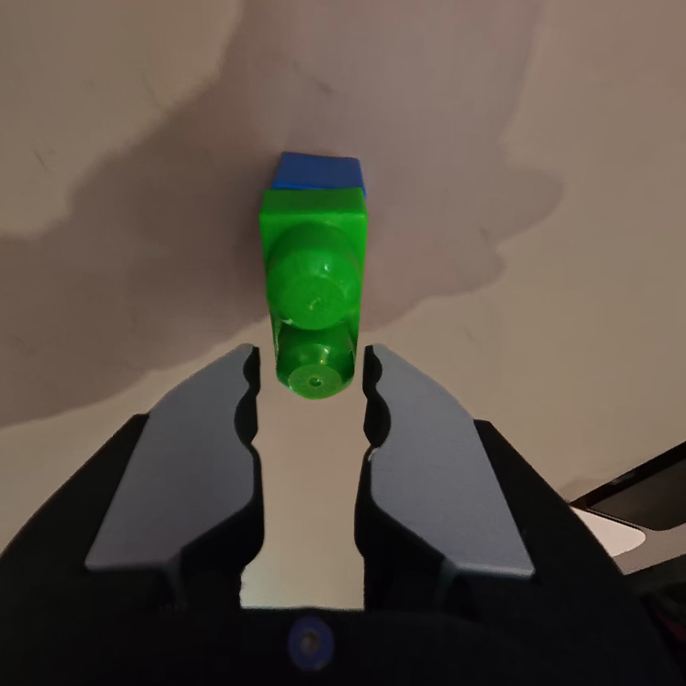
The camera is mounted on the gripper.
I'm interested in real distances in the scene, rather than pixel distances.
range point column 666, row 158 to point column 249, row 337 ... 19 centimetres
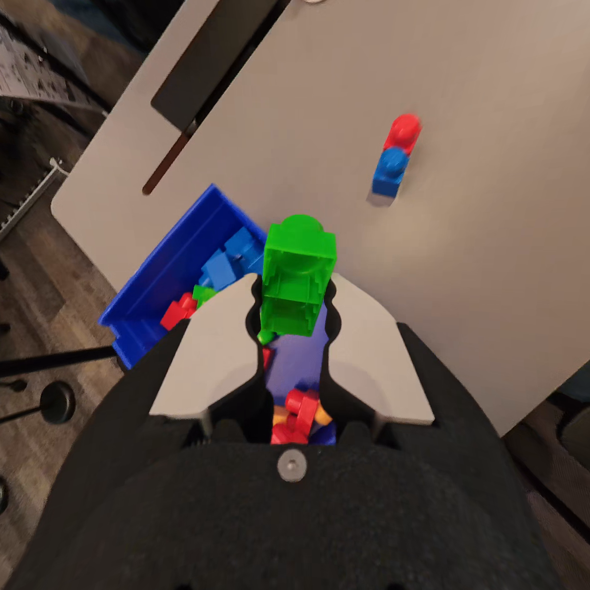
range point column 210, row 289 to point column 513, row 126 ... 41 centimetres
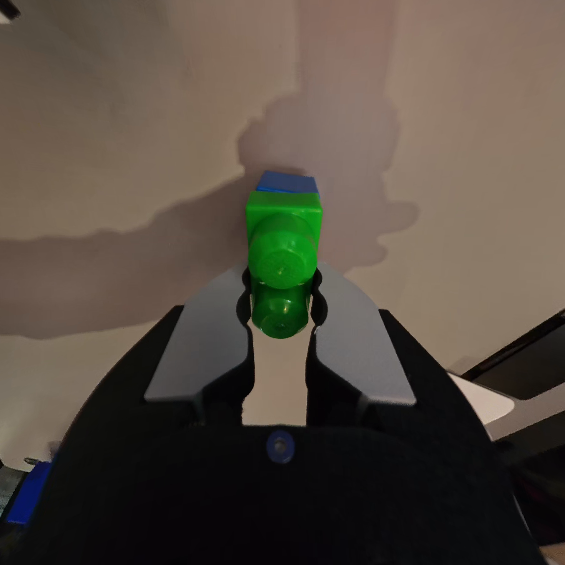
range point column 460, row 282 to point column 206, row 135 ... 24 centimetres
